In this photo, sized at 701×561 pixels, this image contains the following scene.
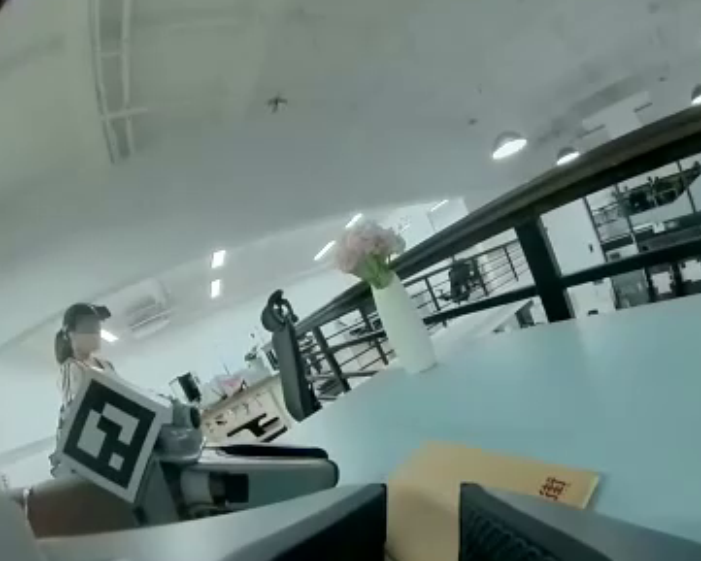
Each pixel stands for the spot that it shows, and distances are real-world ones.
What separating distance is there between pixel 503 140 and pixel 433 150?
1256mm

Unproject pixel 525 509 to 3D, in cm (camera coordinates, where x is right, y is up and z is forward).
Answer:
(4.7, -6.4, 5.6)

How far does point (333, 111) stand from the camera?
3.891m

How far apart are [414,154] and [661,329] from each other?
15.553ft

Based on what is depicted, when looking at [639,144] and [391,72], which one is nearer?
[639,144]

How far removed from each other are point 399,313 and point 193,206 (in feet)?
11.131

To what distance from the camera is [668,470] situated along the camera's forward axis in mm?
81

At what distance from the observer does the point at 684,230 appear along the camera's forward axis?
3.424m

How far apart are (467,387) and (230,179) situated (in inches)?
144.93

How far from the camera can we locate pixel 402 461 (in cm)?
25.0

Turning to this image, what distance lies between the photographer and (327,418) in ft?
1.676

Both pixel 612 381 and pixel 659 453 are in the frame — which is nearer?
pixel 659 453

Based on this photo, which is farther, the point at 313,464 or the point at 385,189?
the point at 385,189

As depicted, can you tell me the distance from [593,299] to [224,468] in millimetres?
6539

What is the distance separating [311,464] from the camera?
6.86 inches

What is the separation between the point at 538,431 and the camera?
0.190 m

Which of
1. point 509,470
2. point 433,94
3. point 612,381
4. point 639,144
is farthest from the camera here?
point 433,94

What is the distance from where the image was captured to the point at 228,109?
325.7 centimetres

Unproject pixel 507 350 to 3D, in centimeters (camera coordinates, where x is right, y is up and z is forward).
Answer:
(25.2, -10.7, 41.7)

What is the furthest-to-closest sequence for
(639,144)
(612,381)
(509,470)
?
(639,144)
(612,381)
(509,470)

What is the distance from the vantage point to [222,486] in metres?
0.154

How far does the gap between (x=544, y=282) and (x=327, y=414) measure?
0.571 metres

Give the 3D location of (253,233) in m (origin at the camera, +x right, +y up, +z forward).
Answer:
(-1.134, 0.555, 3.537)
